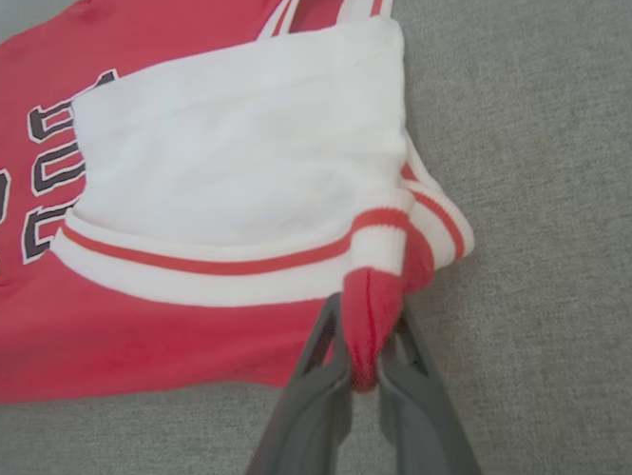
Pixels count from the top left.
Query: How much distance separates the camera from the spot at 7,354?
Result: 186 millimeters
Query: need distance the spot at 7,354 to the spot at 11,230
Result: 61 millimeters
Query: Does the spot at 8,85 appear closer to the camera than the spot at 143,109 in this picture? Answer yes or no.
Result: no
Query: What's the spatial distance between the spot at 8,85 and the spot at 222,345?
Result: 223 millimeters
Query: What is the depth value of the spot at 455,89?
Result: 146 millimeters
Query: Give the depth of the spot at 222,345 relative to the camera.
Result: 149 millimeters
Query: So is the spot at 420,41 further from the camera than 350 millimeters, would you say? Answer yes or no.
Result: no
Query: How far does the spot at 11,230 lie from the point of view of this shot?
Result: 221 millimeters
